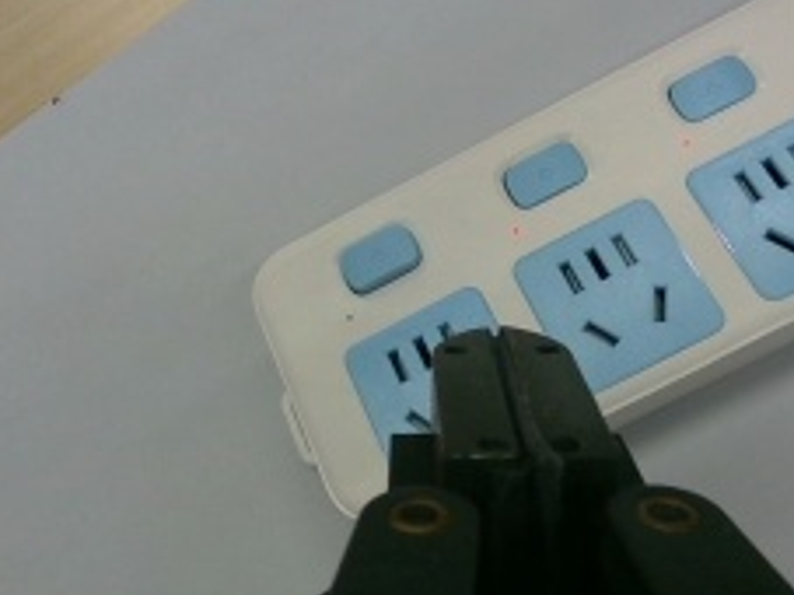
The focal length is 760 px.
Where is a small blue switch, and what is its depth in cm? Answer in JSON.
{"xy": [379, 260], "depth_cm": 17.3}
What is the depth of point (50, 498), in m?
0.209
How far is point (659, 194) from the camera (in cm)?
16.5
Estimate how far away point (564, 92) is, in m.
0.211
